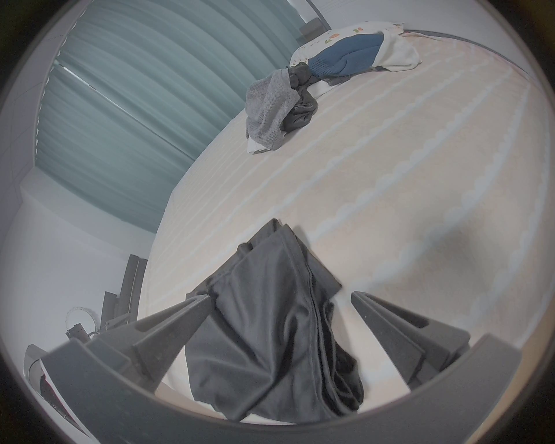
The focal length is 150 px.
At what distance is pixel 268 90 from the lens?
25.8 cm

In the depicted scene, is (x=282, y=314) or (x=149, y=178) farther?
(x=149, y=178)

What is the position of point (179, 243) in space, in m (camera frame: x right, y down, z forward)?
(-0.347, 0.074, 0.474)

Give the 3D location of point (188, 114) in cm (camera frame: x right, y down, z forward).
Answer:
(-82.5, -99.7, 107.1)

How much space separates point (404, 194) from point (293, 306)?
16.3 cm

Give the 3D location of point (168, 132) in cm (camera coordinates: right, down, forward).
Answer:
(-105.5, -88.2, 112.2)

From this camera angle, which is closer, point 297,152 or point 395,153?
point 395,153

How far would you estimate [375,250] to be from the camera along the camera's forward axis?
0.412 ft

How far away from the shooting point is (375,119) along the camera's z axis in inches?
7.13

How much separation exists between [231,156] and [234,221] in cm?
32.9

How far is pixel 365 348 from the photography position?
9.3 cm

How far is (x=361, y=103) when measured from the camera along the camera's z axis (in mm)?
216

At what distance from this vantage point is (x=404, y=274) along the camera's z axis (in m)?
0.101

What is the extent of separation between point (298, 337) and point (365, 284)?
3.28 inches

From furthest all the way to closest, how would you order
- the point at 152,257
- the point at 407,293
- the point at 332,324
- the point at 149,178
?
the point at 149,178 > the point at 152,257 > the point at 332,324 > the point at 407,293

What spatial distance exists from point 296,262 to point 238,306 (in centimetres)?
8.9

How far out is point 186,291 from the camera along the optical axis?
311 millimetres

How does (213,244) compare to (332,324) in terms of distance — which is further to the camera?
(213,244)

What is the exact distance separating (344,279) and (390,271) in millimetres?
44

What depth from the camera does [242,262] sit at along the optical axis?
0.630 feet

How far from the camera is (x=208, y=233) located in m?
0.348

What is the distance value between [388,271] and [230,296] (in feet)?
0.614

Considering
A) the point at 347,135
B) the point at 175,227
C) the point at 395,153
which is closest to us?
the point at 395,153
